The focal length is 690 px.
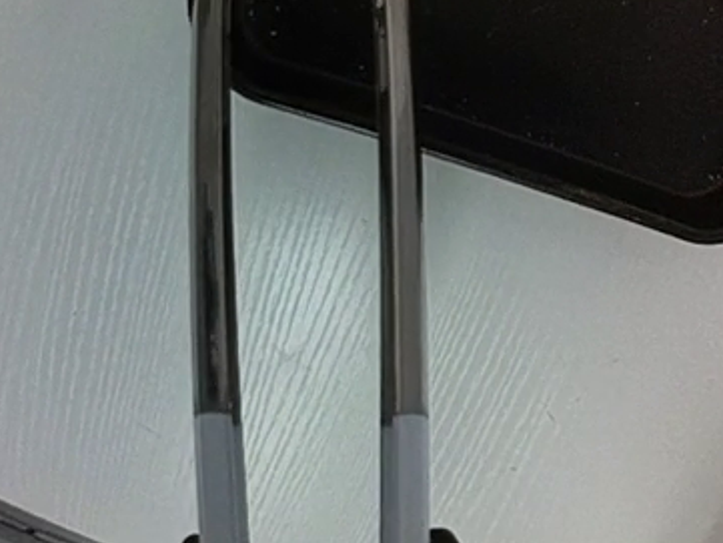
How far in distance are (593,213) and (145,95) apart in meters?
0.18

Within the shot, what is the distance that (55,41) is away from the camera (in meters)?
0.24

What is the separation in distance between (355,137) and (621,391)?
15.9 cm

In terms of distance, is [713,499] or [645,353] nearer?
[645,353]

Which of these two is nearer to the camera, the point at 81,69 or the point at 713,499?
the point at 81,69

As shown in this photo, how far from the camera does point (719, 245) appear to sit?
26.9 centimetres

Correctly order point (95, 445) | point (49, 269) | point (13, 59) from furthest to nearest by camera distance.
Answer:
1. point (95, 445)
2. point (49, 269)
3. point (13, 59)

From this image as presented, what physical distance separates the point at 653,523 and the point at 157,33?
31.7cm

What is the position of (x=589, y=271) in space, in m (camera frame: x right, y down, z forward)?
(0.093, 0.001, 0.271)

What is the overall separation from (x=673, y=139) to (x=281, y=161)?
0.16 metres

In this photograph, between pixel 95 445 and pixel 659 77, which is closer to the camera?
pixel 659 77

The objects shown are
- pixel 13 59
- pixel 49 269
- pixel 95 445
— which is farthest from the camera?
pixel 95 445

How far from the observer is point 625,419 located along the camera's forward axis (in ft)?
0.95

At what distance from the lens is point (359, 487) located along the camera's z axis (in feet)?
0.97

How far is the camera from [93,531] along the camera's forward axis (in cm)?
30.6

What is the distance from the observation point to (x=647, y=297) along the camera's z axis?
27.5 cm

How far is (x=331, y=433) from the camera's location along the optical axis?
11.38 inches

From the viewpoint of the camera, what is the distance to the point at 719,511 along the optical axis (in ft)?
1.01

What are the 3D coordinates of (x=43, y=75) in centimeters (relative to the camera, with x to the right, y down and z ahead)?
(-12.7, -7.7, 24.7)

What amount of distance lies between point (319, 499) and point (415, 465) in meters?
0.23

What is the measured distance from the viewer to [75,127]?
0.25 meters

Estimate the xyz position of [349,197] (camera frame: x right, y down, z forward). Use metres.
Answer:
(-0.005, -0.028, 0.262)

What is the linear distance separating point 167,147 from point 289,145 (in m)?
0.05
